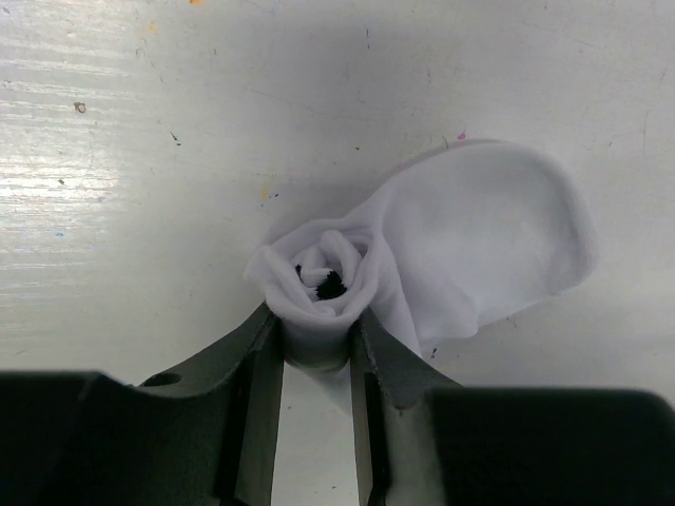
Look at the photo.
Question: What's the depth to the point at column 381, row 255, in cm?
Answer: 14.6 centimetres.

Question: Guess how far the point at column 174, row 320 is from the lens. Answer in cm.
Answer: 15.2 centimetres.

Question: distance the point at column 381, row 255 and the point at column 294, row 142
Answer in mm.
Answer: 49 millimetres.

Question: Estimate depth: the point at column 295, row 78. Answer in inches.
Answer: 5.0 inches.

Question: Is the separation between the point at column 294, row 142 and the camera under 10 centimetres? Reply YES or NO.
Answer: NO.

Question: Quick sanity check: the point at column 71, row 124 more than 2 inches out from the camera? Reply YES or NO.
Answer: YES.

